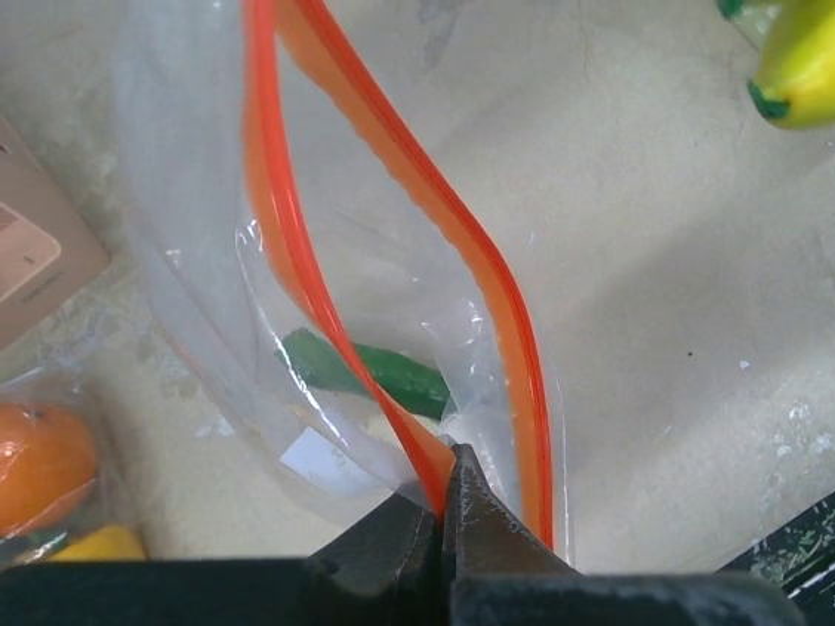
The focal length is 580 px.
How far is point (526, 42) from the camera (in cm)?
35.7
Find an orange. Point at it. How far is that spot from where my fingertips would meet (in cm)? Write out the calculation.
Where the fingertips would meet: pixel (449, 457), depth: about 14.8 cm
Orange: pixel (48, 444), depth: about 32.2 cm
Ahead = object depth - fingertip depth = 32.2 - 14.8 = 17.4 cm
Right of the fingertips: about -23.7 cm
Down from the fingertips: about 2.3 cm
Total distance = sqrt(ahead^2 + right^2 + down^2) = sqrt(17.4^2 + (-23.7)^2 + 2.3^2) = 29.5 cm
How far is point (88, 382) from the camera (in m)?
0.377
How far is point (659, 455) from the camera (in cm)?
35.9
